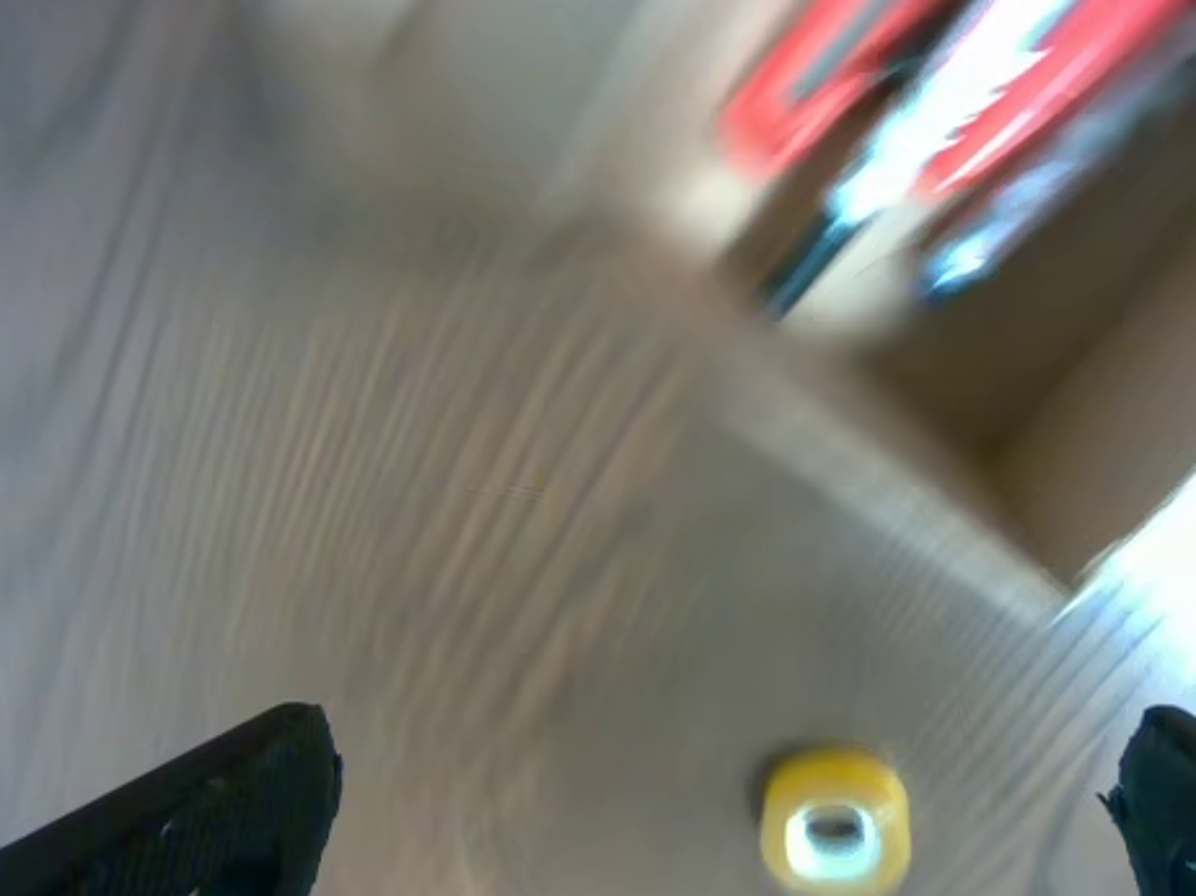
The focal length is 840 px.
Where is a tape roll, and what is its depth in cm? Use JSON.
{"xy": [832, 804], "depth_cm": 30.9}
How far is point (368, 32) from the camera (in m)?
0.266
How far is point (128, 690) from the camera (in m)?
0.367
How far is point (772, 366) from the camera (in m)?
0.279
